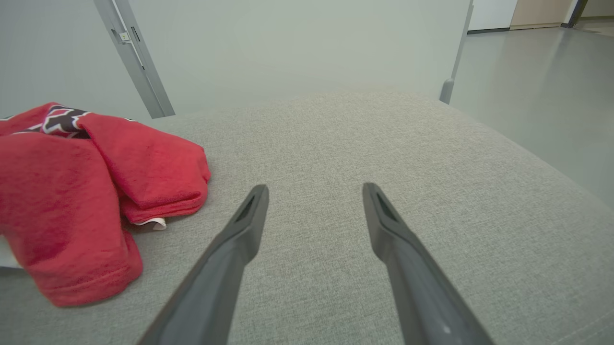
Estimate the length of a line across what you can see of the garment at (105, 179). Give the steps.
Actual size ≈ 15.1 cm
Opposite edges: (105, 115), (105, 298)
Size in the image = 298 - 115 = 183 px
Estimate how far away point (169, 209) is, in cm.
21.1
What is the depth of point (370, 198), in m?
0.10
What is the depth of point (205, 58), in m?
0.66
